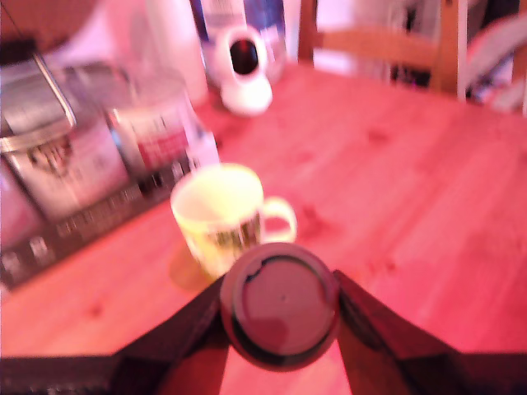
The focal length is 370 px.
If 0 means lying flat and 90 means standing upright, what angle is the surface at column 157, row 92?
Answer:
2°.
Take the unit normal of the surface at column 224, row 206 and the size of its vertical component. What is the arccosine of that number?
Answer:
80°.
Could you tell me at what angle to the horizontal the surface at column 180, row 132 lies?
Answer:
90°.
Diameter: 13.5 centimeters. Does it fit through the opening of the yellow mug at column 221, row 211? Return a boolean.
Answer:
False
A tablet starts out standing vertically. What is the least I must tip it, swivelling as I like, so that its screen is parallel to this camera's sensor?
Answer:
41°.
